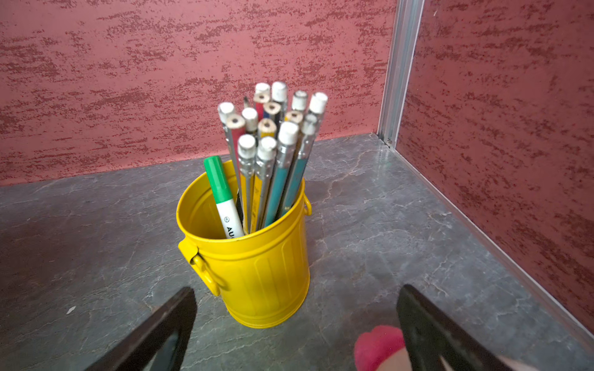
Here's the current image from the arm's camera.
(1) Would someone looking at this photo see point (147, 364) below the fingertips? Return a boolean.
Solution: True
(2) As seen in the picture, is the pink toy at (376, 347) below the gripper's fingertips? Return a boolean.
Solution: True
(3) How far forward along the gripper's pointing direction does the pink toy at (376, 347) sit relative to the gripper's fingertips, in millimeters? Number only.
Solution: 11
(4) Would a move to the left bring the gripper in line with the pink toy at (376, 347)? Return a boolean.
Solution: False
